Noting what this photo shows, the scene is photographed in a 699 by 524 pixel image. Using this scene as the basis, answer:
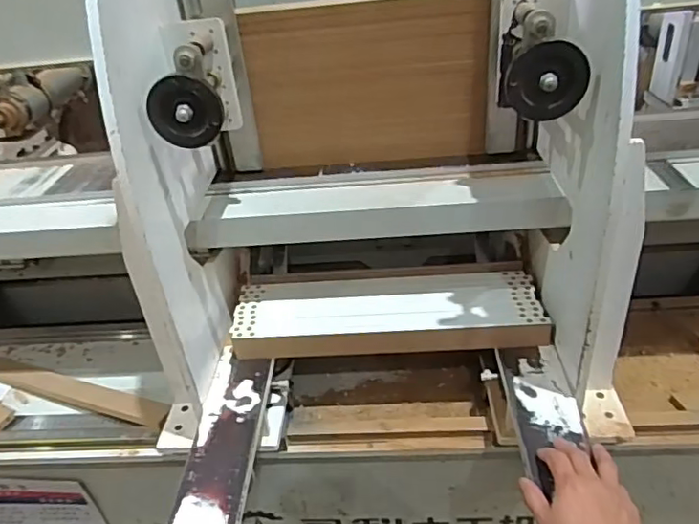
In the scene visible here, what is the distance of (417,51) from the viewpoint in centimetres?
76.6

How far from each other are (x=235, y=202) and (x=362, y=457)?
1.308 feet

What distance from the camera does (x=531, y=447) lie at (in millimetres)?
638

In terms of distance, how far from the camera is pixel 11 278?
114.6 cm

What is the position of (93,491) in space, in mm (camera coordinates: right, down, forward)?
(-403, 360, 893)

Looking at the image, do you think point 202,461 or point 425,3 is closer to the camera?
point 202,461

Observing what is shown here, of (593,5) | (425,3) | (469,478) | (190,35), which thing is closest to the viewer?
(593,5)

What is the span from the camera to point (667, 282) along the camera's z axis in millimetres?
1174

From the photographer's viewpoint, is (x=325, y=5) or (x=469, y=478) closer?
(x=325, y=5)

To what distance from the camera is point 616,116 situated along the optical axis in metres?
0.521

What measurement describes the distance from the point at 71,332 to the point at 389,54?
2.514ft

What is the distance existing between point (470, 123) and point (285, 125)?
0.261 meters

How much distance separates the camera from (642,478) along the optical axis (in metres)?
0.863

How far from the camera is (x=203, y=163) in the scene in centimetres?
78.2

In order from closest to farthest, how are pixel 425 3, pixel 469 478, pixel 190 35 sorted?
pixel 190 35 < pixel 425 3 < pixel 469 478

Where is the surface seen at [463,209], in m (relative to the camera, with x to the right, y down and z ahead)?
(0.153, -0.070, 0.775)

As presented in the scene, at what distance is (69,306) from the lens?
1.219 m

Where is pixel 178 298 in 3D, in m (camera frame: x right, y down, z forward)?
(-0.203, 0.044, 0.674)

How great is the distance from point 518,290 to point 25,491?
819mm

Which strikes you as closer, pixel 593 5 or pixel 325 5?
pixel 593 5

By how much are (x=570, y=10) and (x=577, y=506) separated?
0.506 meters

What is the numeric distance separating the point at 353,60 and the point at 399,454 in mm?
545

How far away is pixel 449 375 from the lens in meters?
0.892
